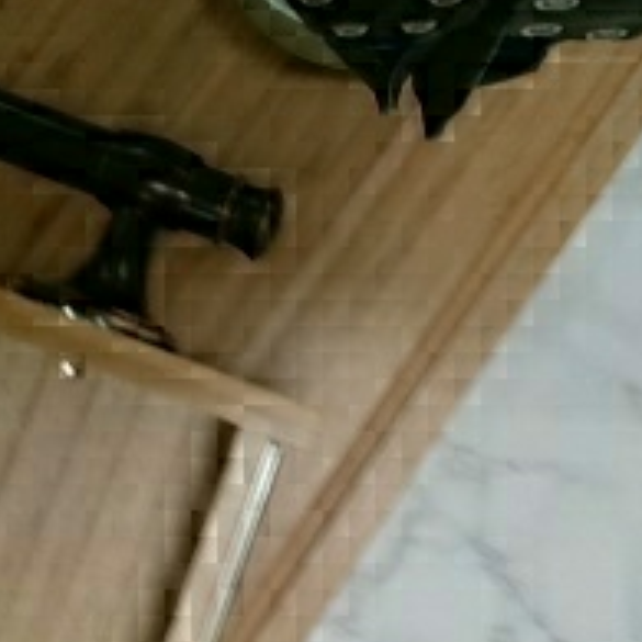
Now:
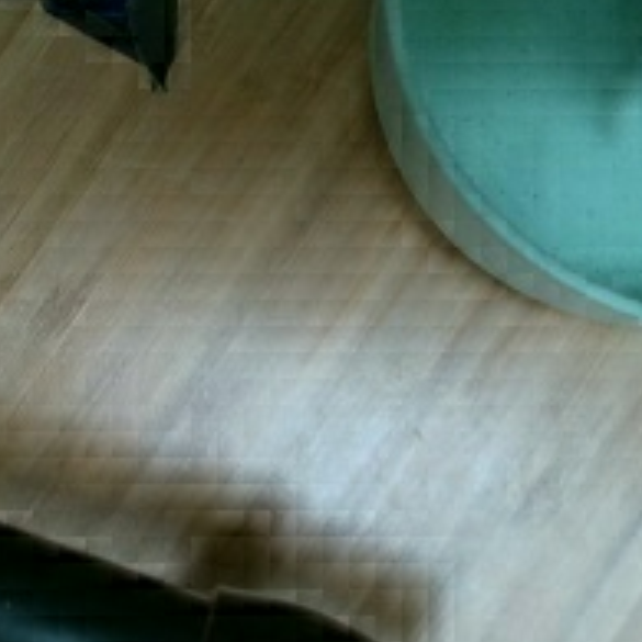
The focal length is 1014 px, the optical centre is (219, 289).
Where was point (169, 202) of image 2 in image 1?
[117, 16]
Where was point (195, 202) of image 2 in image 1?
[131, 17]
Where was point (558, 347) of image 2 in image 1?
[317, 97]
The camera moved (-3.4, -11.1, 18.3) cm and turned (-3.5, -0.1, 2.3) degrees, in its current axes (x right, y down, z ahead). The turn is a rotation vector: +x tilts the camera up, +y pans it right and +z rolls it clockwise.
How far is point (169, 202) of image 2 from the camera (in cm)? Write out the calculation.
Match in image 1: (117, 16)
Lens distortion: small
Corrected for the turn = (117, 16) rotated by (3.5, 0.1, -2.3) degrees = (105, -47)
Shift in y = -47 - 202 = -249 px
Pixels from centre = -47 - 289 = -336 px
Depth = (focal length * move down - pixels from centre * move ahead) / shift = (1014 * (-11.1) - (-336) * 18.3) / (-249) = (-11255.4 - (-6148.8)) / (-249) = -5106.6 / (-249) = 20.5 cm
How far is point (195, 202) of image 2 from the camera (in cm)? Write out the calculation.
Match in image 1: (131, 17)
Lens distortion: small
Corrected for the turn = (131, 17) rotated by (3.5, 0.1, -2.3) degrees = (119, -47)
Shift in y = -47 - 202 = -249 px
Pixels from centre = -47 - 289 = -336 px
Depth = (focal length * move down - pixels from centre * move ahead) / shift = (1014 * (-11.1) - (-336) * 18.3) / (-249) = (-11255.4 - (-6148.8)) / (-249) = -5106.6 / (-249) = 20.5 cm
